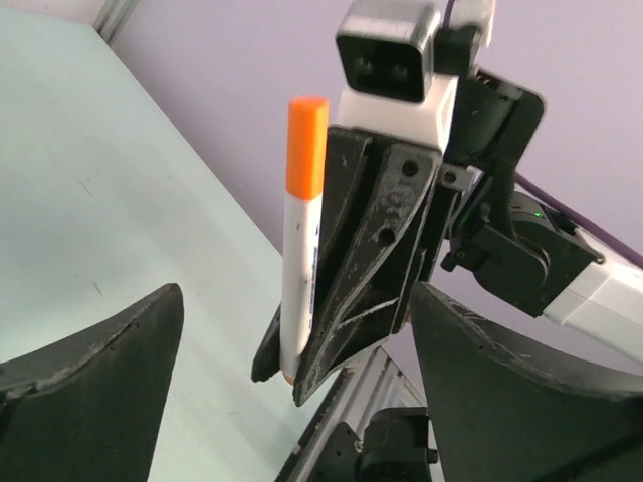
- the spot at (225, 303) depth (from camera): 547 mm.
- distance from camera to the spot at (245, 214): 706 mm.
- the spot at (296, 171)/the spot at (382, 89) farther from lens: The spot at (382, 89).
